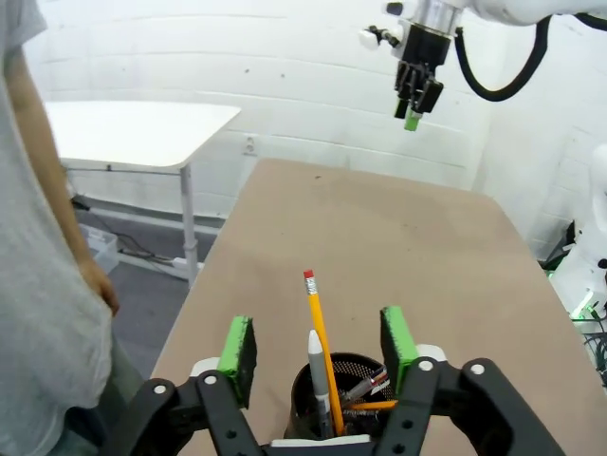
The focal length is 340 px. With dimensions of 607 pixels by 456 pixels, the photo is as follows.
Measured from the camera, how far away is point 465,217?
0.670 meters

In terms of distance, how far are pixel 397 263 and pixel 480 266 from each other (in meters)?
0.157

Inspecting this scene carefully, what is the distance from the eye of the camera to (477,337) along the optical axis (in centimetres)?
39.7

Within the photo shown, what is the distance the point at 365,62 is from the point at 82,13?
1605 mm

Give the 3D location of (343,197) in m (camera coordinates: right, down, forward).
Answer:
(0.080, -0.069, 0.668)

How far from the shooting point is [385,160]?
173.9 cm

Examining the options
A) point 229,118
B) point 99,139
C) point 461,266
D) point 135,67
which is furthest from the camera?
point 135,67

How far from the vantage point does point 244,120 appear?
170.1cm

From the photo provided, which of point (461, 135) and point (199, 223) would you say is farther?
point (199, 223)

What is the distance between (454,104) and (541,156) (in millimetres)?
619

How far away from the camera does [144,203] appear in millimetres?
2077

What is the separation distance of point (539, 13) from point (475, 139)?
141.7 centimetres

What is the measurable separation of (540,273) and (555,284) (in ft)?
0.690

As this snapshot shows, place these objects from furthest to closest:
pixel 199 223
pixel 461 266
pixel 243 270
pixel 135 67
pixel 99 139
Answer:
1. pixel 199 223
2. pixel 135 67
3. pixel 99 139
4. pixel 461 266
5. pixel 243 270

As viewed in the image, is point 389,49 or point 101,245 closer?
point 389,49

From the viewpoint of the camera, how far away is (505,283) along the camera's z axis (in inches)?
19.61

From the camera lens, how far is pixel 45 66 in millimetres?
1551

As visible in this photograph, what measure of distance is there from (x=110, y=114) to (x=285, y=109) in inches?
34.81

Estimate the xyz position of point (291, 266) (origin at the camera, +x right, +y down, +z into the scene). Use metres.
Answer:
(-0.016, 0.047, 0.477)

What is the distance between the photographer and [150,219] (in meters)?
2.089

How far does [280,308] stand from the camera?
411mm

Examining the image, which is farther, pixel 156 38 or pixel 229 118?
pixel 156 38

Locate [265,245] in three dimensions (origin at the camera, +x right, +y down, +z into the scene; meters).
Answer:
(-0.057, 0.019, 0.510)
